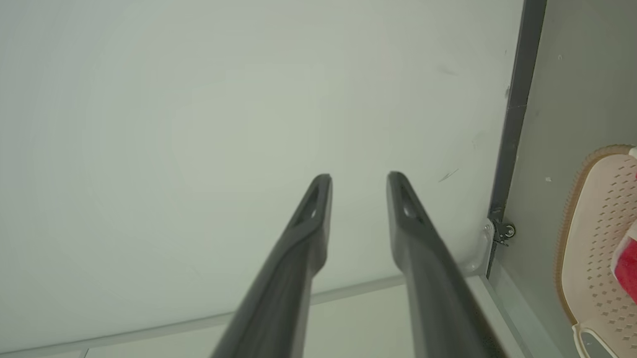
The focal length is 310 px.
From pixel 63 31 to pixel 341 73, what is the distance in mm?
439

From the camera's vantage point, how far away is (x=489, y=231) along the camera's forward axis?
76.9 centimetres

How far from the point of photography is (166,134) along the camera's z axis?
590 mm

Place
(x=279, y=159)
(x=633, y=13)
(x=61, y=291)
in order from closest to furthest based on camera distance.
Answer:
(x=633, y=13) → (x=279, y=159) → (x=61, y=291)

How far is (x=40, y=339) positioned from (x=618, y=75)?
1.468 metres

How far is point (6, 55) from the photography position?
19.11 inches

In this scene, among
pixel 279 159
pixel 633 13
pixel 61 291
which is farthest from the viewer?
pixel 61 291

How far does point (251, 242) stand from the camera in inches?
30.52

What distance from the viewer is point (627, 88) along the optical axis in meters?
0.396

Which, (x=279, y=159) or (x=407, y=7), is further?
(x=279, y=159)

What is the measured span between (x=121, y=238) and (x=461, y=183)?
2.645ft

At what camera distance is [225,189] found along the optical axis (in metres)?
0.677

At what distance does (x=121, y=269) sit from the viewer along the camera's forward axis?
0.778 meters

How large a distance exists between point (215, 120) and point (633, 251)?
25.96 inches

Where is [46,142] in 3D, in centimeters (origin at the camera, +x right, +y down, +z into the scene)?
(-49.3, -6.7, 57.6)

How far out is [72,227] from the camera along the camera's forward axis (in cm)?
69.0

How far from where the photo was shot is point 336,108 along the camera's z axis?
0.592 meters

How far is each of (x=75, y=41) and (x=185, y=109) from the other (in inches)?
7.23

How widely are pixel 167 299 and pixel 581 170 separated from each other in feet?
3.114

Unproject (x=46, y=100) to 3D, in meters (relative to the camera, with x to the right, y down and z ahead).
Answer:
(-0.458, -0.134, 0.533)

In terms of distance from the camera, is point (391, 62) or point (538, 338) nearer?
point (391, 62)

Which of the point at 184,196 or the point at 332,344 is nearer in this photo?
the point at 184,196

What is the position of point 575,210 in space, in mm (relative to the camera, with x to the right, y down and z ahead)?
(338, 43, 374)
